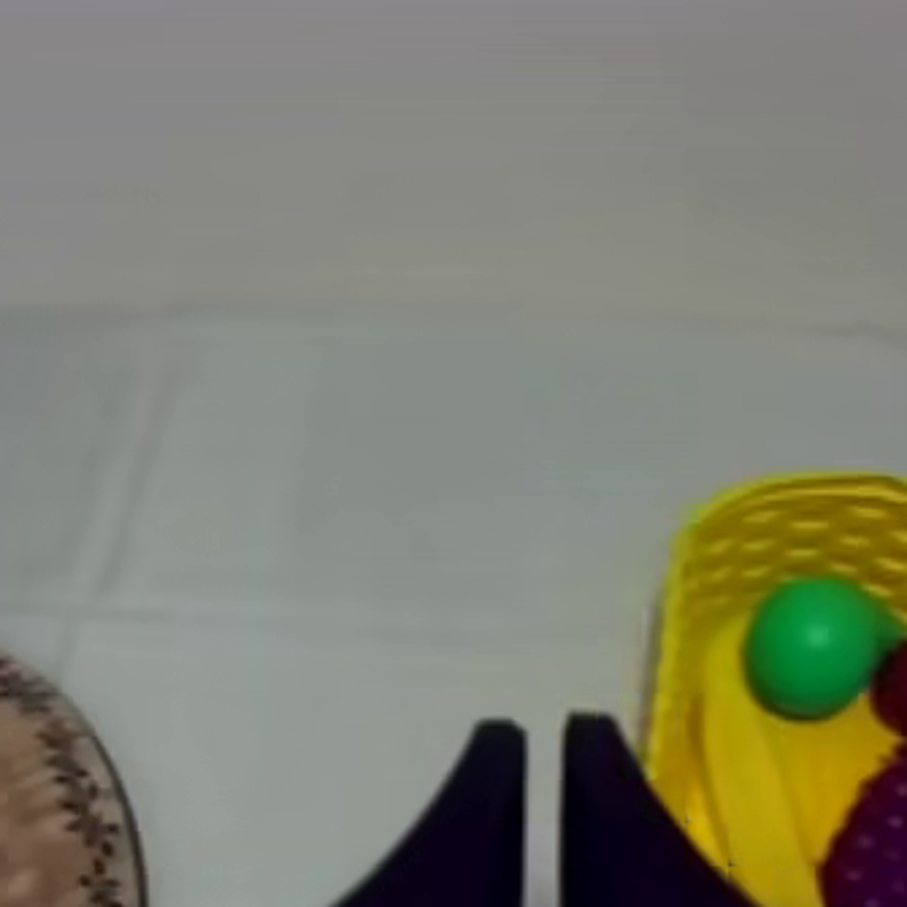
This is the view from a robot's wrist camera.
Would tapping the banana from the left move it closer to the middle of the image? no
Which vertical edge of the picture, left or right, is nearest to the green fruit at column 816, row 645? right
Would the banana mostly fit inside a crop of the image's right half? yes
